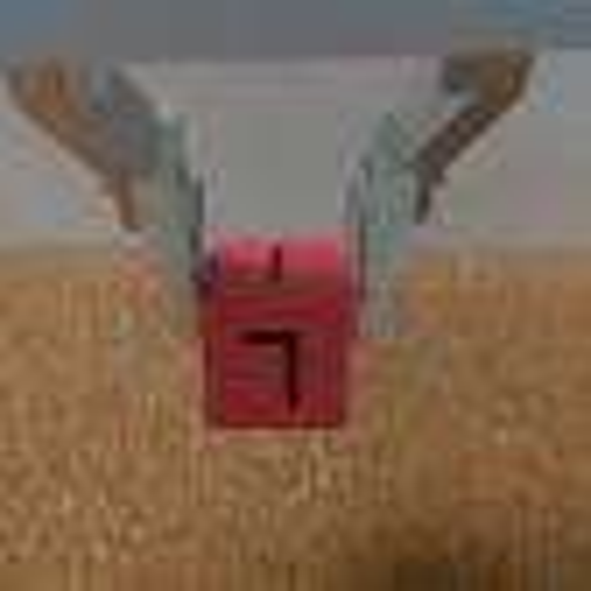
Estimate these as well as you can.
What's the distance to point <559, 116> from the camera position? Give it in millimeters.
380 millimeters

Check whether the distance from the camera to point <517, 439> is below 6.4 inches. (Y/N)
N

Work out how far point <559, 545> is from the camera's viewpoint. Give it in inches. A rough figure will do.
11 inches

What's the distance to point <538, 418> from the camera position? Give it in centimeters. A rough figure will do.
32 centimeters

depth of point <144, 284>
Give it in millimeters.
381 millimeters

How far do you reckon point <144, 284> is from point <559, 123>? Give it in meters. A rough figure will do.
0.23 meters

